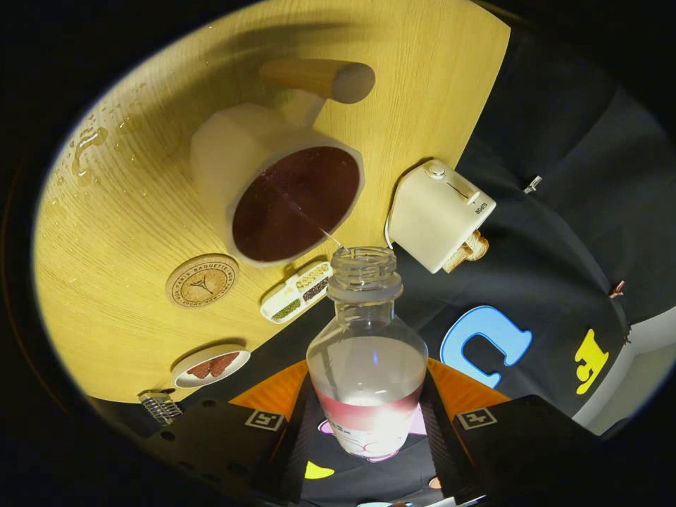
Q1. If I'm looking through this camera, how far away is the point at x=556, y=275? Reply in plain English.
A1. The scene depth at the point at x=556, y=275 is 23.8 inches.

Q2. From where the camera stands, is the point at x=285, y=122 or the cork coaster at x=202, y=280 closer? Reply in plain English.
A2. Of the point at x=285, y=122 and the cork coaster at x=202, y=280, the lower depth value goes to the point at x=285, y=122.

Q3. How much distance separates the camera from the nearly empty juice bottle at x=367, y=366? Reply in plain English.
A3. In this image, the depth of the nearly empty juice bottle at x=367, y=366 is roughly 3.5 inches.

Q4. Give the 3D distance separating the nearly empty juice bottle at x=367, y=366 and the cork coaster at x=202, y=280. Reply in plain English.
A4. The cork coaster at x=202, y=280 lies at a distance from the nearly empty juice bottle at x=367, y=366 of about 8.3 inches.

